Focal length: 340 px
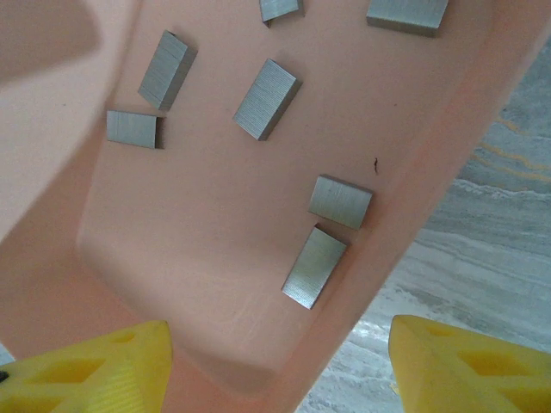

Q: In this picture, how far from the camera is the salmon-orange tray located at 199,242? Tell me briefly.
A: 14 centimeters from the camera.
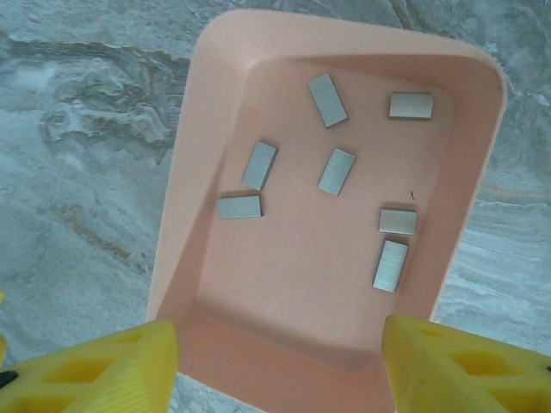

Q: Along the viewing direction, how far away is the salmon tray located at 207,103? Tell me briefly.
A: Around 18 centimeters.
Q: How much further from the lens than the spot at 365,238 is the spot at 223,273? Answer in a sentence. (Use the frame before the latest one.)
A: The spot at 223,273 is farther by 3 centimeters.
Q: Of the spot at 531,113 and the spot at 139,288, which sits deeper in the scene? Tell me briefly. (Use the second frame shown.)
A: The spot at 139,288, by depth.
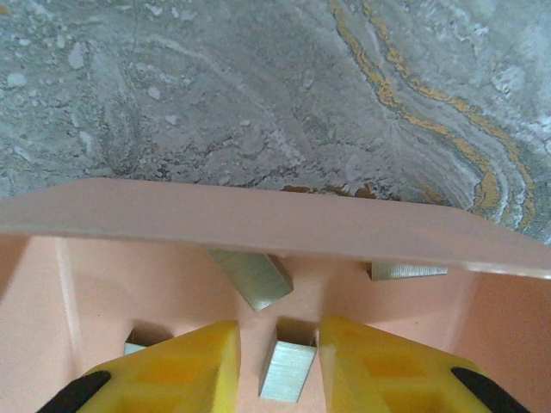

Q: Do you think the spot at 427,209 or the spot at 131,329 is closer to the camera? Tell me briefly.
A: the spot at 427,209
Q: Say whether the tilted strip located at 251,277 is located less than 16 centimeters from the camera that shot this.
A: yes
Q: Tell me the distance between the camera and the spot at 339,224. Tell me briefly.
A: 6 centimeters, roughly.
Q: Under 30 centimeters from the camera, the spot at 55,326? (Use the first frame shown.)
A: yes
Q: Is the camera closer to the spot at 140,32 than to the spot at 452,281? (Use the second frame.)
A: no
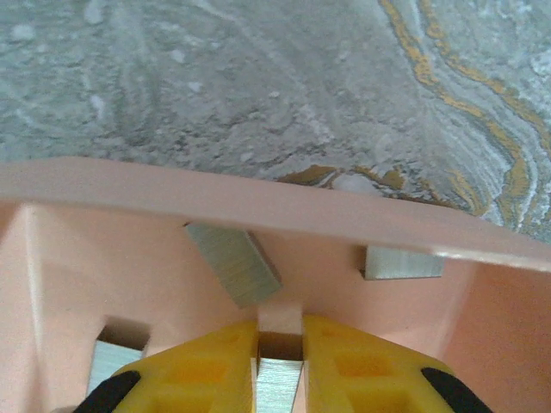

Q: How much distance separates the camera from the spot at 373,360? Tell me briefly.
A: Somewhere near 7 centimeters.
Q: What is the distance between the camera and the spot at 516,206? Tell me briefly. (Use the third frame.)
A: Roughly 9 centimeters.
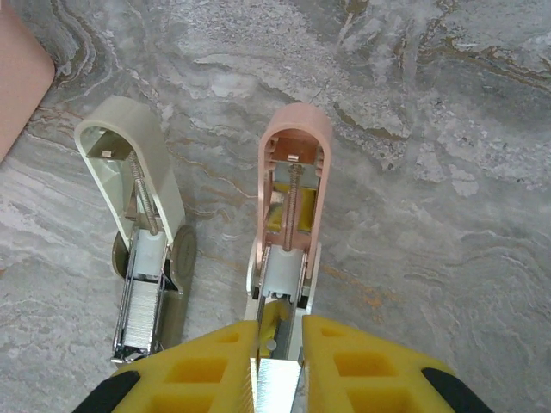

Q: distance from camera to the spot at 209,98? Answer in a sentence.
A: The spot at 209,98 sits about 18 centimeters away.
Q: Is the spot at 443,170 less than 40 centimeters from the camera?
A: yes
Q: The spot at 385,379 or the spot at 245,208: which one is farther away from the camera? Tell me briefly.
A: Farther: the spot at 245,208
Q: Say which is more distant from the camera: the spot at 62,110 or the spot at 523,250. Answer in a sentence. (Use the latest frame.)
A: The spot at 62,110 lies farther out.
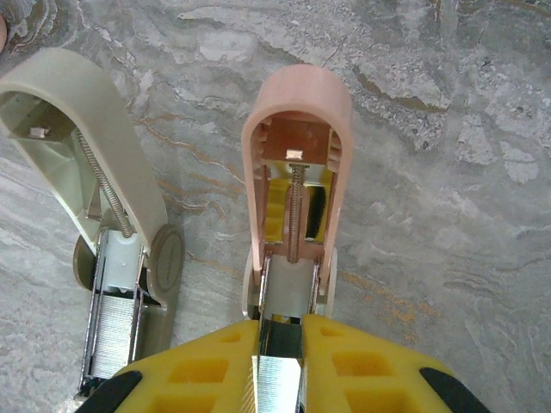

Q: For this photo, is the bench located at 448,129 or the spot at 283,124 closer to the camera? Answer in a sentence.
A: The spot at 283,124 is nearer the lens.
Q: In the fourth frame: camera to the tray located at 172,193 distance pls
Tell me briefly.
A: Close to 6 centimeters.
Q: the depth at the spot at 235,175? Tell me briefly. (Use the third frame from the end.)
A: 8 centimeters or so.
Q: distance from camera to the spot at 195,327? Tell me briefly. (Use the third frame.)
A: About 10 centimeters from the camera.
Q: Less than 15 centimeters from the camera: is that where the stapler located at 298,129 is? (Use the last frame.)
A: yes
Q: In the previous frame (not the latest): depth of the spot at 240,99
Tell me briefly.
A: Approximately 18 centimeters.
